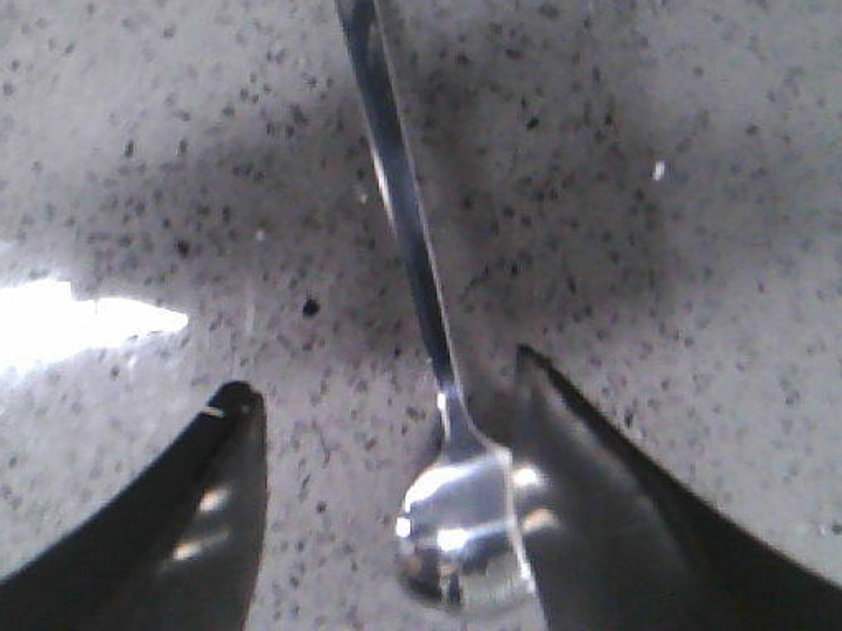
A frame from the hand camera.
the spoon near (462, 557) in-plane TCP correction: 0.014 m to the right; 0.058 m down.
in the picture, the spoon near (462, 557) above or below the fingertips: Below.
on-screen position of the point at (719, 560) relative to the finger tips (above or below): Below.
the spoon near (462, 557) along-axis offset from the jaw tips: 0.039 m.
